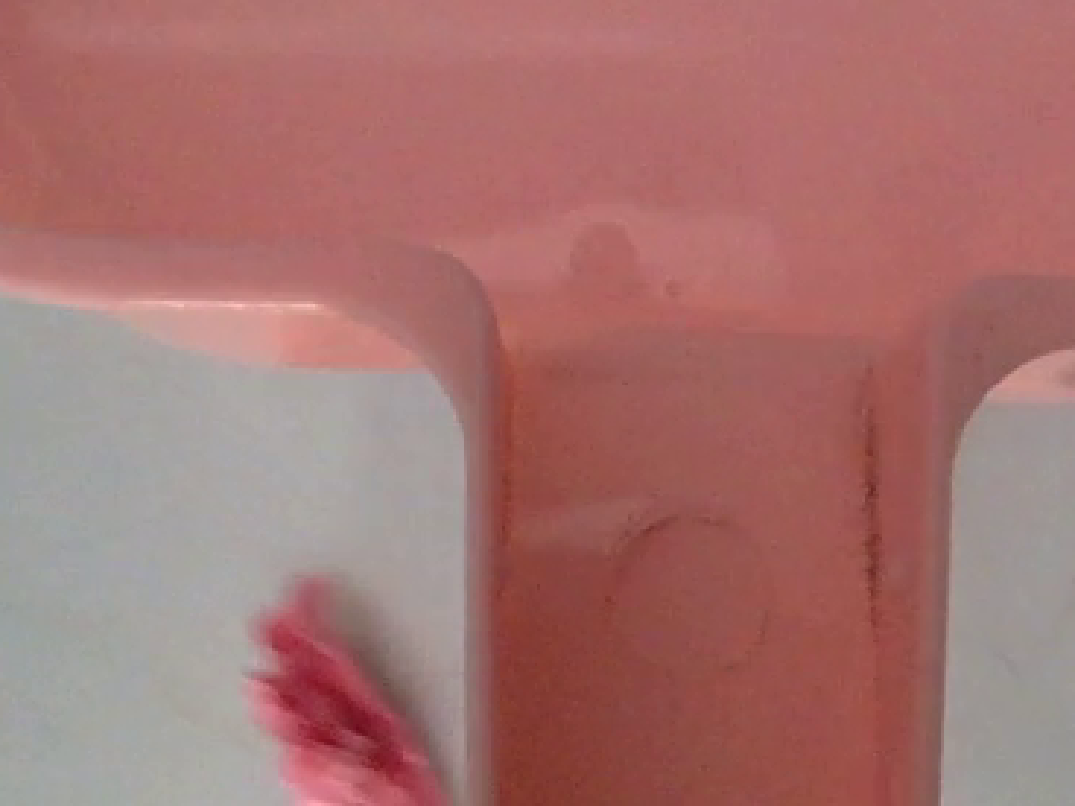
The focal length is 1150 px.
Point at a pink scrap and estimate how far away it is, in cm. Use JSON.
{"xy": [352, 772], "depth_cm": 23.4}
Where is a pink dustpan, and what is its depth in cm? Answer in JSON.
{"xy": [687, 129], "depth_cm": 10.2}
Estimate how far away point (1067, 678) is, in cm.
22.6
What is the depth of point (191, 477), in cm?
25.5
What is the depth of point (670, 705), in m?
0.07
